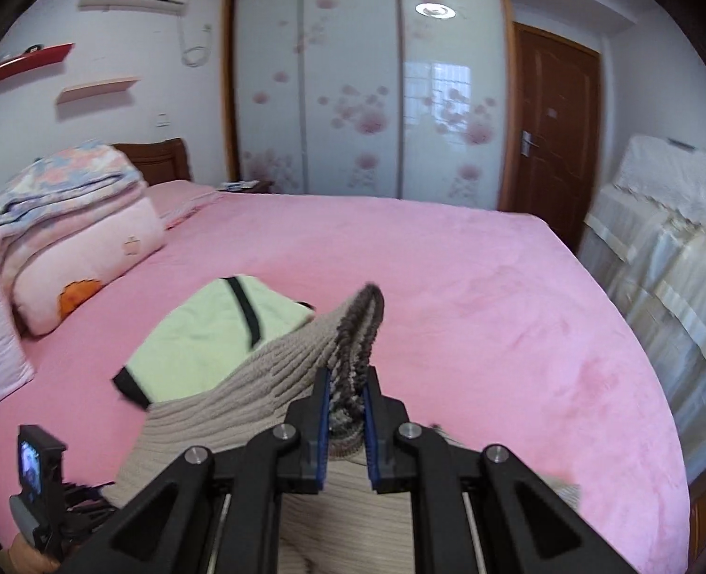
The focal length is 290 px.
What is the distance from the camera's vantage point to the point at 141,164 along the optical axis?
1186 mm

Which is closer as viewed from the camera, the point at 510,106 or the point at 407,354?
the point at 407,354

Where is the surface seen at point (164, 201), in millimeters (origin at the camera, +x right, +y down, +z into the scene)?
(-905, -425, 1133)

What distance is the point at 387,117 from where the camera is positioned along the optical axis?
1.665 metres

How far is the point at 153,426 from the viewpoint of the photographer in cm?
28.5

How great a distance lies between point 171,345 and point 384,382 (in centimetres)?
34.5

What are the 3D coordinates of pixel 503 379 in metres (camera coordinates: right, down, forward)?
(0.238, 0.143, 0.391)

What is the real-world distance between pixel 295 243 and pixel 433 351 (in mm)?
571

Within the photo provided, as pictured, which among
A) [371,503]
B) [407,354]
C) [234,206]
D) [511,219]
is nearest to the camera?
[371,503]

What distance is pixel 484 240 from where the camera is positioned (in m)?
0.893

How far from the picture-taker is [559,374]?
384 millimetres

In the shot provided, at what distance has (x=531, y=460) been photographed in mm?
266

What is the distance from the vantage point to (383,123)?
5.558ft

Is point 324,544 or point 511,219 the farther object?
point 511,219

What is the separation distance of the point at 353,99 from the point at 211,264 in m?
1.550

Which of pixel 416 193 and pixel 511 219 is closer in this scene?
pixel 511 219

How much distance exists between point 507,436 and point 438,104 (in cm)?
186.6

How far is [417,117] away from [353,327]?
1904mm

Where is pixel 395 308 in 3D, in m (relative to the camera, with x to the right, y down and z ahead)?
(0.085, 0.042, 0.566)

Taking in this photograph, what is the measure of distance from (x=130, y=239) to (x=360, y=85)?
1657 millimetres

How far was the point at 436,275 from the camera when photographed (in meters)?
0.687

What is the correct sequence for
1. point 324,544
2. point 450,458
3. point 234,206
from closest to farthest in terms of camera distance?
point 450,458
point 324,544
point 234,206

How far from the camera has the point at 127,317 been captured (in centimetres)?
53.2
